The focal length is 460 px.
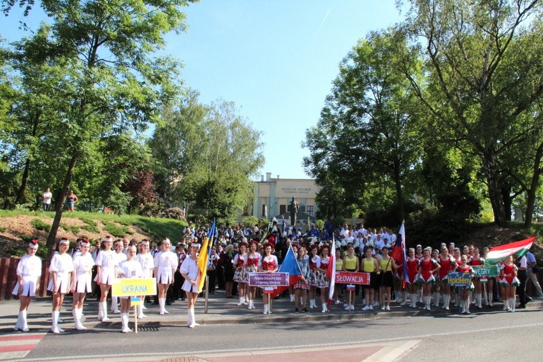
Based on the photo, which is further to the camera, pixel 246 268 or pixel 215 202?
pixel 215 202

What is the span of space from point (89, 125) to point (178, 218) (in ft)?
86.5

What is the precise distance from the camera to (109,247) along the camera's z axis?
11.2m

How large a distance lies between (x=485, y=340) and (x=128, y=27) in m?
17.8

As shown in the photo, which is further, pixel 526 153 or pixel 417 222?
pixel 417 222

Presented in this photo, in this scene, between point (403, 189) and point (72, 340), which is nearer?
point (72, 340)

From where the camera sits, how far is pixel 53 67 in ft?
59.1

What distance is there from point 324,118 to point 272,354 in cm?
3111

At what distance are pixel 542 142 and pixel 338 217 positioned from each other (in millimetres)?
35221

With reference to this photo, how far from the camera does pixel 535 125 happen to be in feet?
76.5

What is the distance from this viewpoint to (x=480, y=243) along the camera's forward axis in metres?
25.0

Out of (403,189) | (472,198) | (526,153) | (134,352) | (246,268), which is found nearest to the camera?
(134,352)

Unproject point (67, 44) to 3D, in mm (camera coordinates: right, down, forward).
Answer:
(-8702, -5797, 19734)

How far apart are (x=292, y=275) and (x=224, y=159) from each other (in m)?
39.2

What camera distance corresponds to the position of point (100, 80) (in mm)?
18828

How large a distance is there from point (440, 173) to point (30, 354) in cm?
3431

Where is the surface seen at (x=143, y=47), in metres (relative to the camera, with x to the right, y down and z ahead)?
(-5.77, -6.00, 20.83)

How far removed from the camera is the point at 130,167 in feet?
74.7

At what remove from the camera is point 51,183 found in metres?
28.4

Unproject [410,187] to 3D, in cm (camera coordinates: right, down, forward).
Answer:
(1147, 50, 3834)

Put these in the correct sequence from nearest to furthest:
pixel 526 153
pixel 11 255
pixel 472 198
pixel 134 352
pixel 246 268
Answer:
pixel 134 352
pixel 246 268
pixel 11 255
pixel 526 153
pixel 472 198

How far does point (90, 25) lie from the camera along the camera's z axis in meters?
19.4

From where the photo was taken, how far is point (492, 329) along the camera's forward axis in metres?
11.3
